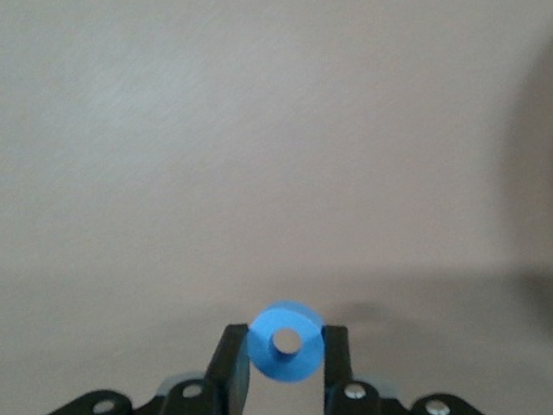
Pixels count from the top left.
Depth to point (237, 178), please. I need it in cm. about 21.8 centimetres
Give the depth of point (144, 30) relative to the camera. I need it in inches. about 8.7 inches
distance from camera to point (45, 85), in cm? about 22.8 centimetres
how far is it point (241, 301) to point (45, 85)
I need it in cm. about 13.3 centimetres
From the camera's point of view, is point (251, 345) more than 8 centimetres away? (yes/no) yes
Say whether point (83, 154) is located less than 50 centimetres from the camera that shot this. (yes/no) yes
